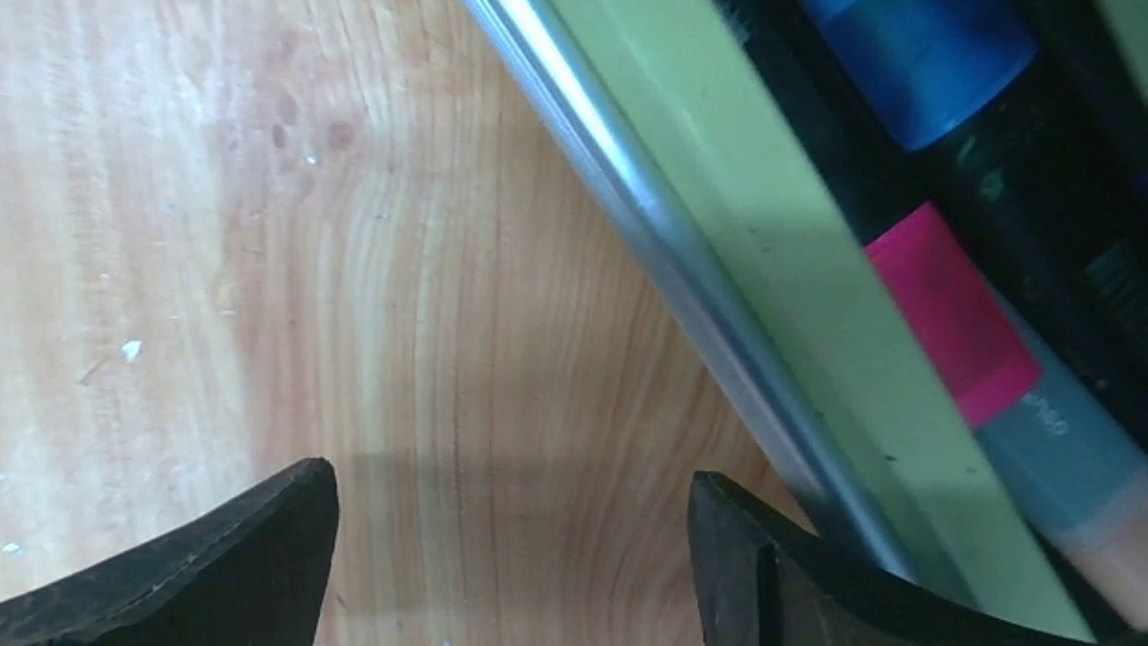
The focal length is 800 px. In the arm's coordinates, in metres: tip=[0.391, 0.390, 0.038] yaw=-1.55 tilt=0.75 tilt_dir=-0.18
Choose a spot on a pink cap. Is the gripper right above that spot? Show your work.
Pink cap: pixel (985, 363)
Going straight down, the gripper lands at: (498, 459)
Offset right in the picture ≈ 0.068 m
Offset up in the picture ≈ 0.025 m
Picture right, in the arm's axes = (cos(yaw), sin(yaw)) = (cos(-1.55), sin(-1.55)) = (0.021, -1.000)
Picture up, in the arm's axes = (-sin(yaw), cos(yaw)) = (1.000, 0.021)
Move = offset right · picture right + offset up · picture up = 0.068 · (0.021, -1.000) + 0.025 · (1.000, 0.021) = (0.026, -0.067) m
Goal = tip + move = (0.391, 0.390) + (0.026, -0.067) = (0.417, 0.323) m
Distance to move = √(0.026² + (-0.067)²) = 0.072 m
Lined up (within 0.02 m)? 0.072 ≥ 0.02, so no
